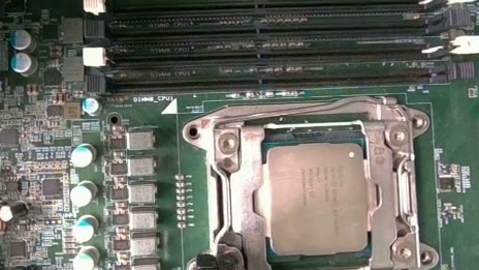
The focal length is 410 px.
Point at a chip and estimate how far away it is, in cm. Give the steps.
Location: (315, 197)
Edge pixels: (256, 199), (368, 199)
Apparent size = 368 - 256 = 112 px
True size: about 4.4 cm
Depth = focal length * true size / apparent size = 410 * 4.4 / 112 = 16.1 cm
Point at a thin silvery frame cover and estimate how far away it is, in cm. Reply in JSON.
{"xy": [386, 192], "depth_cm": 16.2}
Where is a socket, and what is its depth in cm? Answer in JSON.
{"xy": [245, 186], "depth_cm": 16.0}
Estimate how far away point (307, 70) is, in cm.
16.8
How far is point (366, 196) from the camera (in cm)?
16.1
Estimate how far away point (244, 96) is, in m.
0.17
